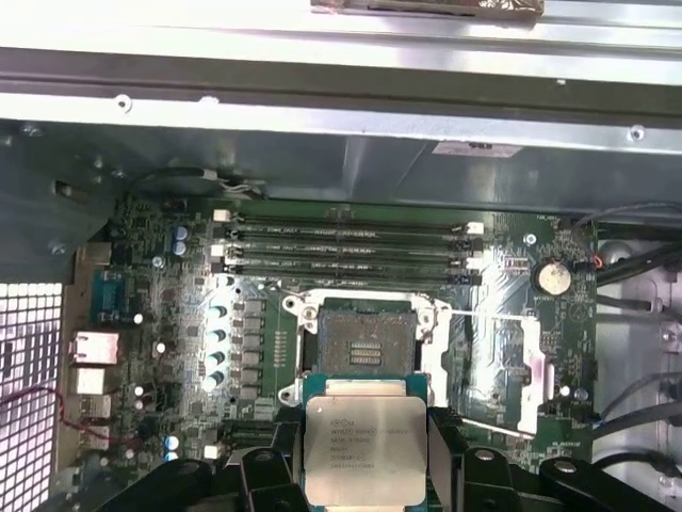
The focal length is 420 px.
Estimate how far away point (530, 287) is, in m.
0.263
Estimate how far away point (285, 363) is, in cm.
25.8
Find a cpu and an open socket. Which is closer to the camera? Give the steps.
Cpu: at (364, 449), depth ≈ 14.3 cm
Open socket: at (362, 339), depth ≈ 25.7 cm
Compare the depths: 14.3 < 25.7
Answer: cpu
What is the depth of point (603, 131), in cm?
11.4
